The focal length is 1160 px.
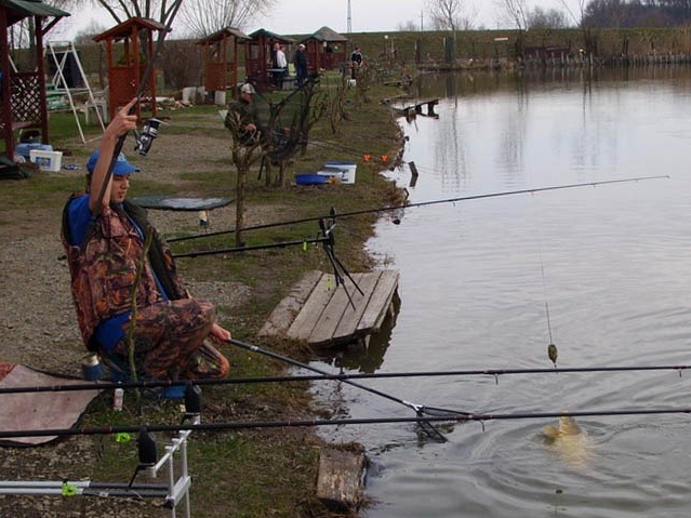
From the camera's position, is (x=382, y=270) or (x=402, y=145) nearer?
(x=382, y=270)

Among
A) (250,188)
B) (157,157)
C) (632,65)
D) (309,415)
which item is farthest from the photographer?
(632,65)

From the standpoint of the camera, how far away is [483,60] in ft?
230

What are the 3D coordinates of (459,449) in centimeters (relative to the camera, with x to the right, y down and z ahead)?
(61, 102, 615)

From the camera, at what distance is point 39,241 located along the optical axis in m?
10.6

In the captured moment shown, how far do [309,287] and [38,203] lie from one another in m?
5.11

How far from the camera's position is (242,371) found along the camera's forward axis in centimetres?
678

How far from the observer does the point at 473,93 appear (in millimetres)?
44076

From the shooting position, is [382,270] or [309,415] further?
[382,270]

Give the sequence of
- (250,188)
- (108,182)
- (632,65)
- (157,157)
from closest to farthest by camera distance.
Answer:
(108,182), (250,188), (157,157), (632,65)

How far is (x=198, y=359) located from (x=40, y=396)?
778 millimetres

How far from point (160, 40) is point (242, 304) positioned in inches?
127

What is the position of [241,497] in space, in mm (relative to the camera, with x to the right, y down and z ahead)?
(-449, 1033, 5015)

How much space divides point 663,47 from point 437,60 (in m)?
13.8

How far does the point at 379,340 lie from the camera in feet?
27.4

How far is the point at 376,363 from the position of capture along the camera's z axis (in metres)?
7.82

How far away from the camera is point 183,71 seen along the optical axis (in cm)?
3644

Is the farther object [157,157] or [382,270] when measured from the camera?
[157,157]

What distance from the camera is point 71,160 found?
55.0 ft

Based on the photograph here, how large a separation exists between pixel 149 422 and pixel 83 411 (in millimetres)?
328

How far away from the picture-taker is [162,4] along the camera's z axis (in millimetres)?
36535

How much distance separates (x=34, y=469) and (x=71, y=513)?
0.46 m

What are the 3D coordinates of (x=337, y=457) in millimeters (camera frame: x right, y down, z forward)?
(-37, 965, 5613)
